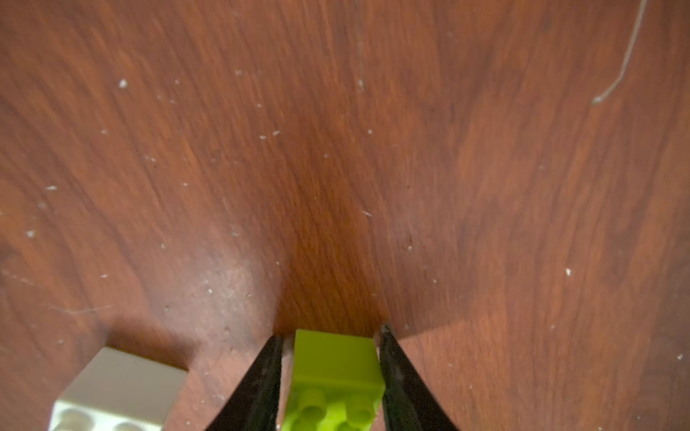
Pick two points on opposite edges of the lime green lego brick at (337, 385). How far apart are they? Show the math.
Real size ≈ 2.9 cm
Opposite edges: (292, 380), (383, 391)
Size in pixels = √((383 − 292)² + (391 − 380)²) = 92 px
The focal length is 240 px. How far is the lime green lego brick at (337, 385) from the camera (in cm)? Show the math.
Distance from the camera = focal length × real size / size in pixels = 240 × 2.9 / 92 = 7.6 cm
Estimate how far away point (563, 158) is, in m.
0.077
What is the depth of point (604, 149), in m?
0.077
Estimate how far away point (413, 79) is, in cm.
6.6
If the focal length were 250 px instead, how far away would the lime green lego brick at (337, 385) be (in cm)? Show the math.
Distance from the camera = focal length × real size / size in pixels = 250 × 2.9 / 92 = 7.9 cm
